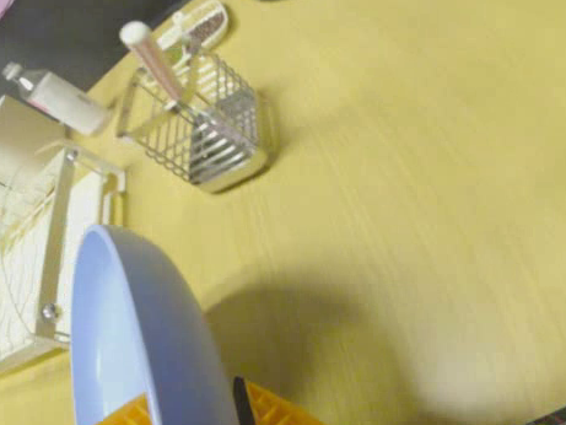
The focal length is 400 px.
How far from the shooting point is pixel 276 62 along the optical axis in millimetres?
394

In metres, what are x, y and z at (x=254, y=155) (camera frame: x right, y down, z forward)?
(-0.020, -0.049, 0.298)

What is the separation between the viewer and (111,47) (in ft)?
2.614

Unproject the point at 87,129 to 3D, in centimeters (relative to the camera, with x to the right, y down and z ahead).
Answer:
(-29.6, -15.2, 55.9)

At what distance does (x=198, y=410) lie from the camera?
0.083 metres

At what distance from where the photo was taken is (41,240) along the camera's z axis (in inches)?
19.92

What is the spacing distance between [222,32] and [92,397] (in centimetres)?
49.5

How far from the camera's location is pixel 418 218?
0.735 feet

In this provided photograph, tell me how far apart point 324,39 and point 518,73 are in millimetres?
203

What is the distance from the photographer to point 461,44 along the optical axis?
264 millimetres

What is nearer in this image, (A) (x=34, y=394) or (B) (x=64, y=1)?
(A) (x=34, y=394)

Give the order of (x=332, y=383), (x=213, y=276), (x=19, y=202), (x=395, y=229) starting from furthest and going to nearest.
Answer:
(x=19, y=202), (x=213, y=276), (x=395, y=229), (x=332, y=383)

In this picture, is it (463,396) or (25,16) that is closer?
(463,396)

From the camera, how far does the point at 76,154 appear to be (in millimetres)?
388

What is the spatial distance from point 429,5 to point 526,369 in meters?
0.334

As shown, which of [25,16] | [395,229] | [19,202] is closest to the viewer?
[395,229]

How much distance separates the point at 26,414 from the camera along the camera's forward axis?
0.342 metres

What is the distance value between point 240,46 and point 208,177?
0.830 ft

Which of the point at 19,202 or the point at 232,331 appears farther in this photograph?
the point at 19,202

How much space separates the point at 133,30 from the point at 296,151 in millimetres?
174

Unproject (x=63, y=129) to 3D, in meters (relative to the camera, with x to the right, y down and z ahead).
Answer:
(-0.419, -0.192, 0.684)

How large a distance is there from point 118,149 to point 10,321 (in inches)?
12.90

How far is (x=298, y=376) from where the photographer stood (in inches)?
8.31
